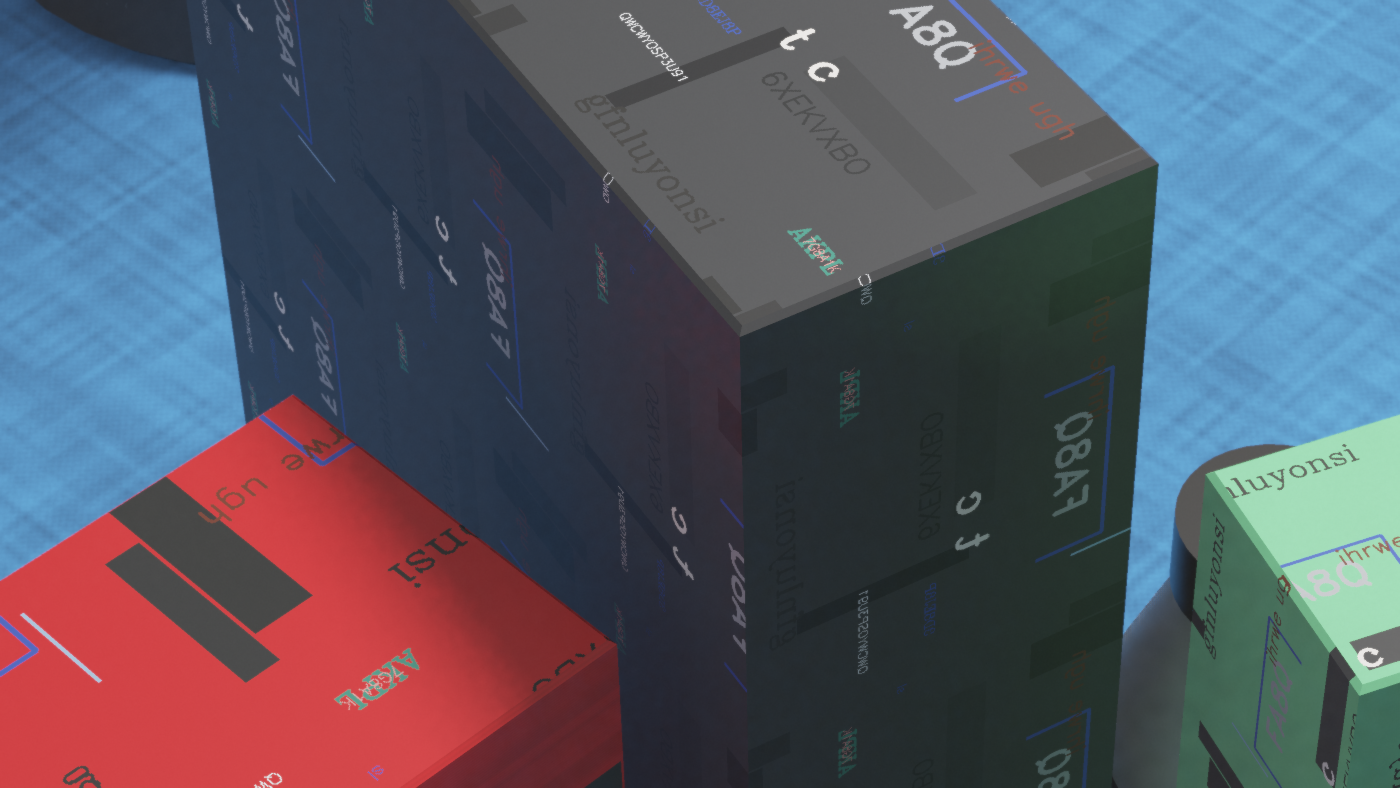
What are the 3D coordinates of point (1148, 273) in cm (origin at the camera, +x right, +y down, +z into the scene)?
(5.5, -1.5, 49.1)

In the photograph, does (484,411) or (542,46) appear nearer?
(542,46)

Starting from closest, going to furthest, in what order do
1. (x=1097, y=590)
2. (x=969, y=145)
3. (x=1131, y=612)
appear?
1. (x=969, y=145)
2. (x=1097, y=590)
3. (x=1131, y=612)

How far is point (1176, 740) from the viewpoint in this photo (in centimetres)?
58.6

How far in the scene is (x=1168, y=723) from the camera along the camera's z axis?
58.7cm

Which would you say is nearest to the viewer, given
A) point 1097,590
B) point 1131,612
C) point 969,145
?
point 969,145

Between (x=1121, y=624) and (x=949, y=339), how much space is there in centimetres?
7.2

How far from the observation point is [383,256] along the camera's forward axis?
22.35 inches

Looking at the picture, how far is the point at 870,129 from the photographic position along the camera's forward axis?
19.02 inches

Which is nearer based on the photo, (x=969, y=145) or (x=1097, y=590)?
(x=969, y=145)

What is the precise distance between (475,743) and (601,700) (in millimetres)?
22

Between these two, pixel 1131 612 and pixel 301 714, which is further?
pixel 1131 612

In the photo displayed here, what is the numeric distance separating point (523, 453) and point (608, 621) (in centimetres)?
2.6

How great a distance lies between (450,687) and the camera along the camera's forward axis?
0.489 metres

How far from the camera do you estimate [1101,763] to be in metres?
0.553

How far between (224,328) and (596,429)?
284mm

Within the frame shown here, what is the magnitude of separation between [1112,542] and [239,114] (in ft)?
0.528

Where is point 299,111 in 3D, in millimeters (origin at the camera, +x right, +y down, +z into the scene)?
(-58, -41, 578)

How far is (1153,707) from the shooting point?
589 mm

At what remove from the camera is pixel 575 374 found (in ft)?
1.685

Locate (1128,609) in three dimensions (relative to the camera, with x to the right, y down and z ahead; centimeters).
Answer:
(7.8, 3.9, 72.7)

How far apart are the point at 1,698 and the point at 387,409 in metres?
0.117

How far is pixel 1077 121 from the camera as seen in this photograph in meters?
0.483
